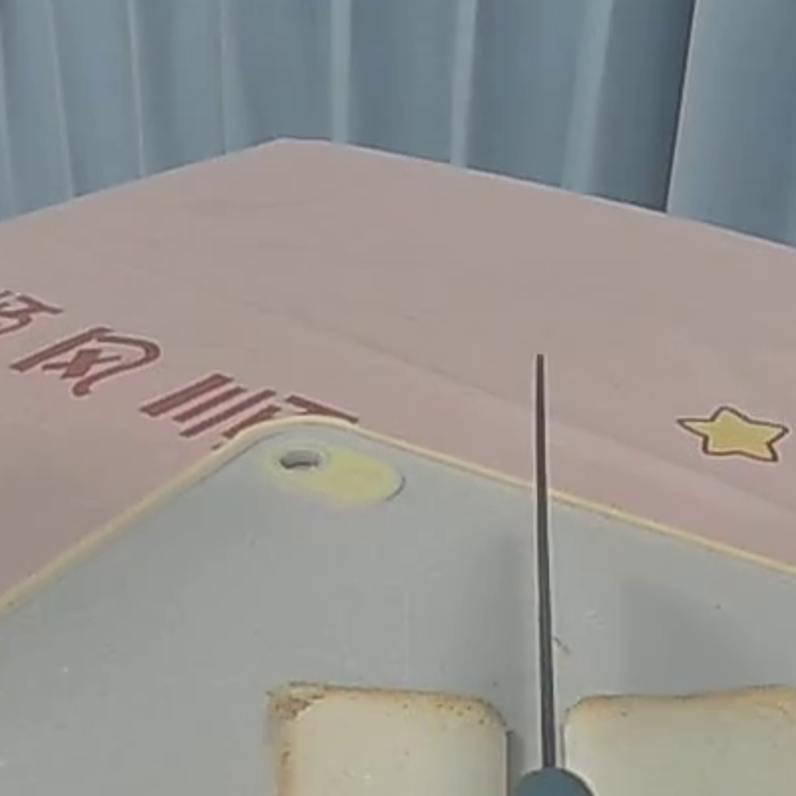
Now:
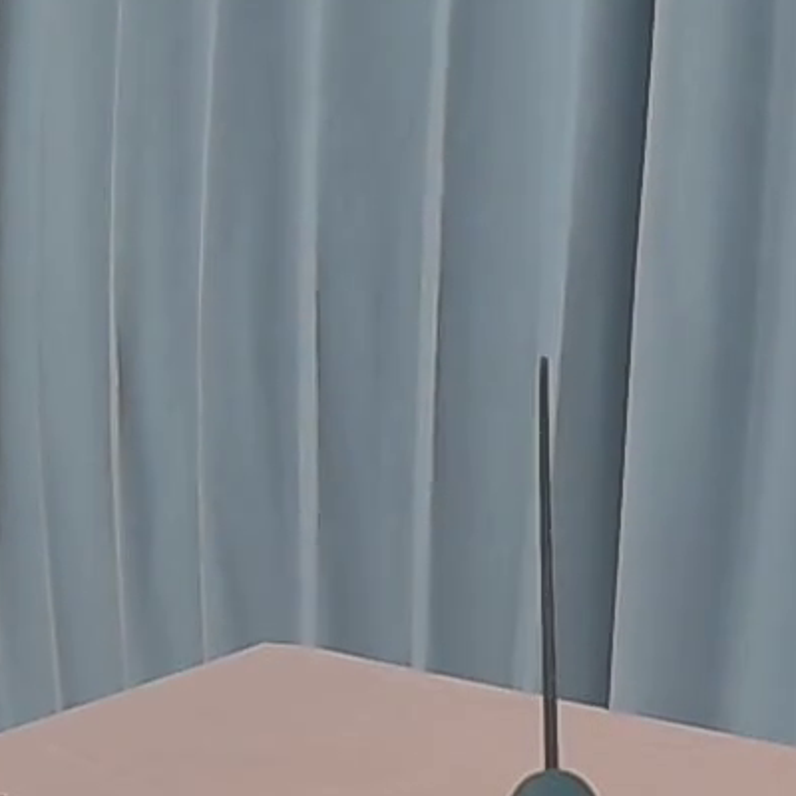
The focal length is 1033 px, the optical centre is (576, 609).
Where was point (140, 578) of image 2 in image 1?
[158, 107]
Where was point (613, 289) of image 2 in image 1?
out of view
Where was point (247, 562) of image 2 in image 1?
[273, 64]
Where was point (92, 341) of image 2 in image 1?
out of view
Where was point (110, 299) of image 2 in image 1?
out of view
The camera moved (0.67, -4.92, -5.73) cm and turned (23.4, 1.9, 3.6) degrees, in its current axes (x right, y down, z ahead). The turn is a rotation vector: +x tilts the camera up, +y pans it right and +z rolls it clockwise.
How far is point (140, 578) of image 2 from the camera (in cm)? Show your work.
Same point in image 1: (158, 107)
Lens distortion: too large to triangulate
Estimated depth ~ 159.3 cm
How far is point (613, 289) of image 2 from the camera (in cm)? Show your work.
Same point in image 1: out of view, so can't triangulate
Estimated depth ~ 112.2 cm
